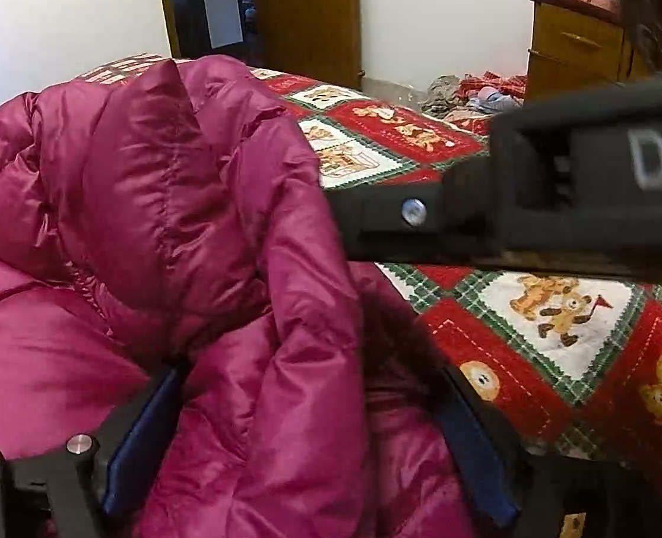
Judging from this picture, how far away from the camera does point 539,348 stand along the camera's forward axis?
160 millimetres

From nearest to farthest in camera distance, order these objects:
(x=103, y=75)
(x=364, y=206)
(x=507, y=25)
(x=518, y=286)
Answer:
(x=364, y=206), (x=518, y=286), (x=103, y=75), (x=507, y=25)

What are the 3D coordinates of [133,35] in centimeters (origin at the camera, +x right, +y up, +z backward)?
(-114.7, 140.4, -161.8)

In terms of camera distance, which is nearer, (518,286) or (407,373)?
(407,373)

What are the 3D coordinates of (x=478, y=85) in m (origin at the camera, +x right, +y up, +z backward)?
(0.684, 0.829, -1.423)

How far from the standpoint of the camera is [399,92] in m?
2.007

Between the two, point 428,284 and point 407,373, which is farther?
point 428,284

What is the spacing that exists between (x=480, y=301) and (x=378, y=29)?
220.1cm

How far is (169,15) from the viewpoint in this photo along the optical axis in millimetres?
1705

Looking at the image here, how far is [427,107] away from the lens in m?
1.728

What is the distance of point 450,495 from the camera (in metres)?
0.103

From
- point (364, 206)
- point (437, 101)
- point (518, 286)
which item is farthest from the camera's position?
point (437, 101)

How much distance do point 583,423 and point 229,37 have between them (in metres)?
4.421

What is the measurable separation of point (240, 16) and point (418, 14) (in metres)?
2.787

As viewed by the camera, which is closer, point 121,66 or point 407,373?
point 407,373

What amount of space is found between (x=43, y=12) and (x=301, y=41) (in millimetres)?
1730

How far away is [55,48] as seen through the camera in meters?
1.301

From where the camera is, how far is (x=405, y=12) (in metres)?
1.627

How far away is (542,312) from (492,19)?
5.840 ft

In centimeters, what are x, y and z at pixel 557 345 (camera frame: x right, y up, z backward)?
(11.8, -3.9, -16.1)

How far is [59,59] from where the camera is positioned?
135.4 centimetres

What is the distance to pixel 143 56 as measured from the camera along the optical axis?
36.23 inches

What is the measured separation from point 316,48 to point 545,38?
1.758 metres
